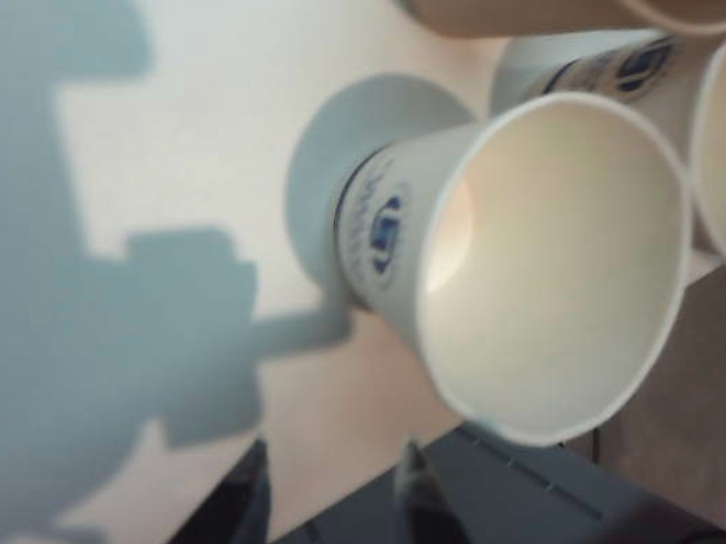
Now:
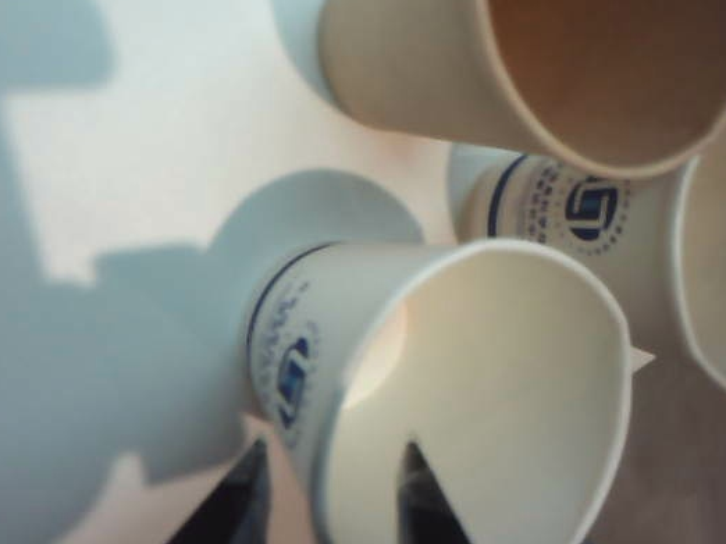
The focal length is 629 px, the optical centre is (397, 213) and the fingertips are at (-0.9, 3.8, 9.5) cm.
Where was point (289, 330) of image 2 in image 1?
[379, 197]
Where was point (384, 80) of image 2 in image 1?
out of view
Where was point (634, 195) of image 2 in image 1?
[681, 55]
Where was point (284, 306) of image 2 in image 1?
[371, 182]
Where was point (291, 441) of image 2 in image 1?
[385, 282]
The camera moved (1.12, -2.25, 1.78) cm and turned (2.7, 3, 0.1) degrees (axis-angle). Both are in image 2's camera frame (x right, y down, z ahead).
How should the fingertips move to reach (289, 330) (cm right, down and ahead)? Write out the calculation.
Same point in image 1: (379, 197)
Lens distortion: small
Without the rotation = (379, 197) rotated by (-2.7, -3, -0.1) degrees = (346, 227)
Shift in y = 227 - 330 = -103 px
Pixels from centre = 227 - 213 = 14 px
Depth = (focal length × move down - pixels from centre × move ahead) / shift = (629 × (-2.25) - 14 × 1.78) / (-103) = (-1415.25 - 24.92) / (-103) = -1440.17 / (-103) = 14.0 cm
Right of the camera = (x - centre x) × depth / focal length = (289 - 397) × 14.0 / 629 = -2.4 cm
Down from the camera = (y - centre y) × depth / focal length = (330 - 213) × 14.0 / 629 = 2.6 cm
Offset = (right, down, depth) - fingertips = (-2.4, 2.6, 14.0) - (-0.9, 3.8, 9.5) = (-1.5, -1.2, 4.5) cm
Between the fingers? no
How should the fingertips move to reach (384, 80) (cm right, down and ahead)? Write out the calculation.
Same point in image 1: out of view, so can't triangulate
Depth by eye ≈ 14.9 cm
Right of the camera = (x - centre x) × depth / focal length = (384 - 397) × 14.9 / 629 = -0.3 cm
Down from the camera = (y - centre y) × depth / focal length = (80 - 213) × 14.9 / 629 = -3.2 cm
Offset = (right, down, depth) - fingertips = (-0.3, -3.2, 14.9) - (-0.9, 3.8, 9.5) = (0.6, -7.0, 5.4) cm
Between the fingers? no
